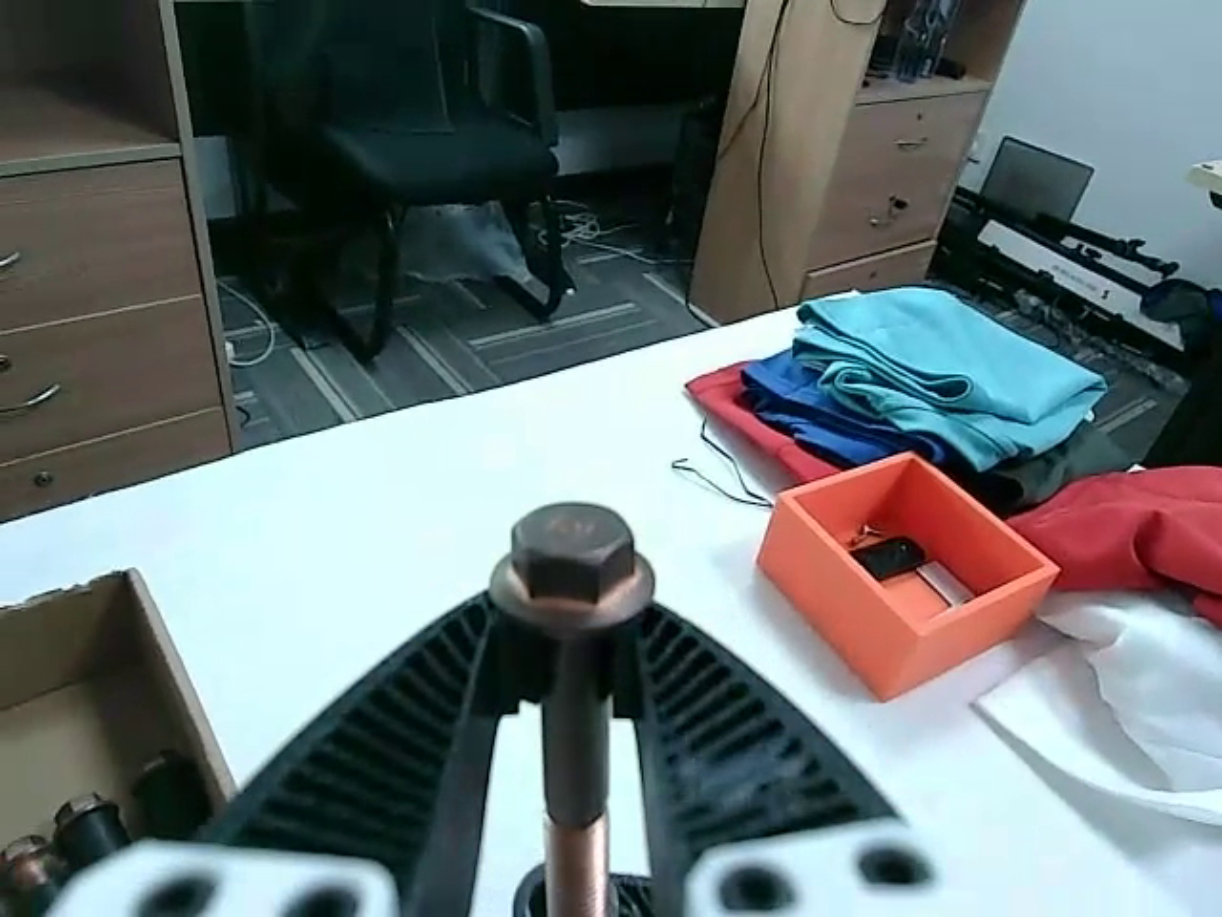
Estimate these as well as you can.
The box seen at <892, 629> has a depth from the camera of 0.40 meters.
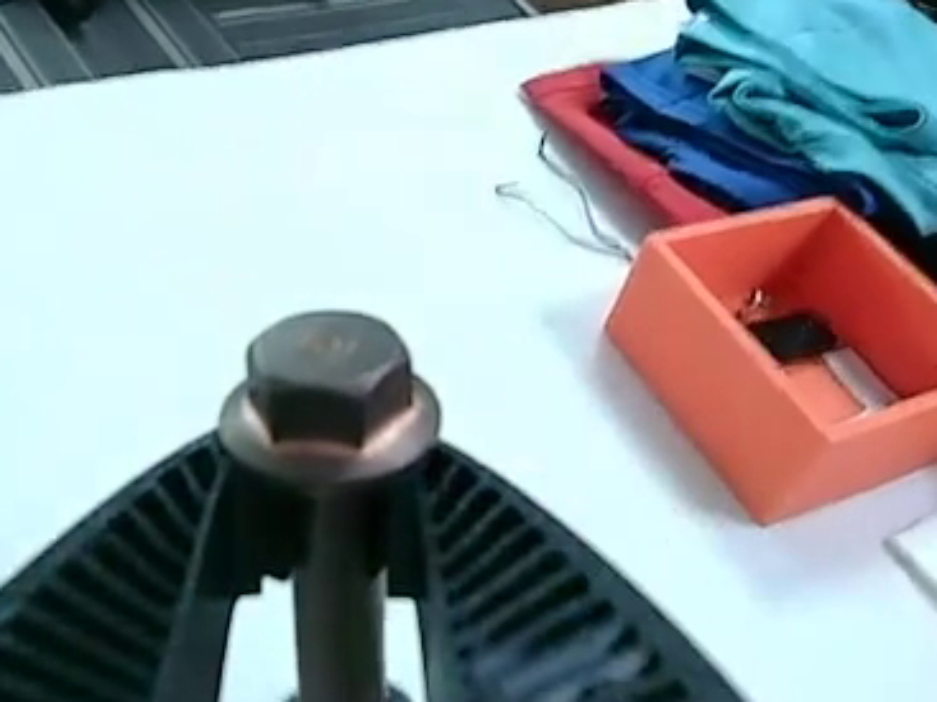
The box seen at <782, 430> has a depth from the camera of 0.39 meters.
